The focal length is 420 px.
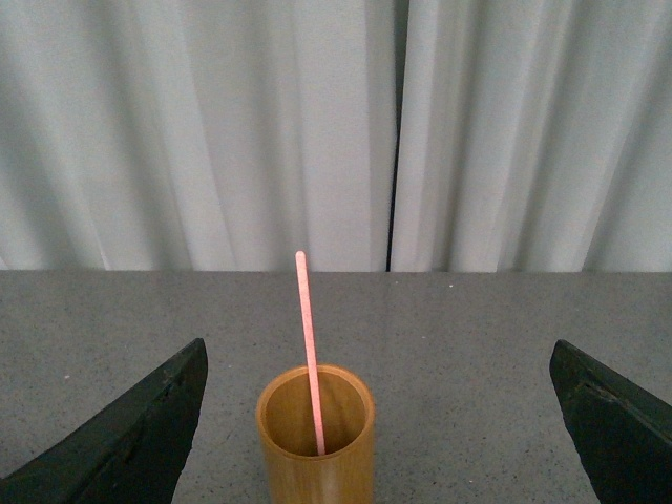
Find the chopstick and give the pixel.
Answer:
[307, 336]

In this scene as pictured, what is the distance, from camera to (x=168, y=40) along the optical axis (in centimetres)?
50.7

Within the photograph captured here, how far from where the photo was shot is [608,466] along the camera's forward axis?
0.266 ft

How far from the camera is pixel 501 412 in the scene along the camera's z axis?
43.0 cm

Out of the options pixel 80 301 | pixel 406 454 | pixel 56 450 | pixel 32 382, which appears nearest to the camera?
pixel 56 450

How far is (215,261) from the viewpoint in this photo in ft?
2.251

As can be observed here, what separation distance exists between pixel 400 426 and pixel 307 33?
0.458 meters

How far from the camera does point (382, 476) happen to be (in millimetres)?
372

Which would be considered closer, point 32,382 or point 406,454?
point 406,454

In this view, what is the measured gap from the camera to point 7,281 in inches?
26.17

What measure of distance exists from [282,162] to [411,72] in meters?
0.217

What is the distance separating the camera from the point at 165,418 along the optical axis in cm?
7.9

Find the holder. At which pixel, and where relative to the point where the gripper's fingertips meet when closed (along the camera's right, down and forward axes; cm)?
(316, 446), offset (-2.4, 13.2, 23.8)

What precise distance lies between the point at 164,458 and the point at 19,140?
0.717 metres

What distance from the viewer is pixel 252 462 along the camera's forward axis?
1.264ft

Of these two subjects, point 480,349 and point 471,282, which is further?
point 471,282

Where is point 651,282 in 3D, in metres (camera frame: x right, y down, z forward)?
(0.481, 0.039, 0.633)

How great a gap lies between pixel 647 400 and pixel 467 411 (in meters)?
0.388

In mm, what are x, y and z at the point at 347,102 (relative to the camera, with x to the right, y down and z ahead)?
(13, -200, 537)
